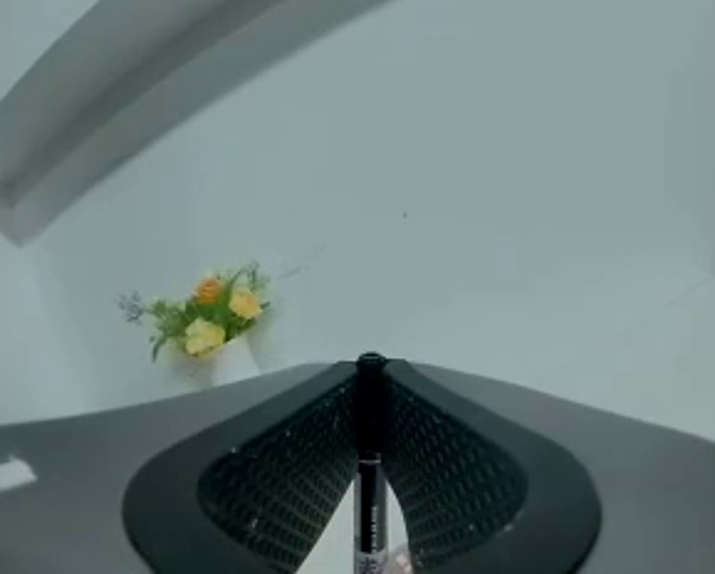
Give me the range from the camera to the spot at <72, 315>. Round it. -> 26 in
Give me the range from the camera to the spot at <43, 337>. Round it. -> 27 in
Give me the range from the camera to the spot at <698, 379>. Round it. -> 12 in
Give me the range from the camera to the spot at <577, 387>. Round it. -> 17 in
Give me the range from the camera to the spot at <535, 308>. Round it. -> 19 in
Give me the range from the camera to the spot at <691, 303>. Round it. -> 16 in
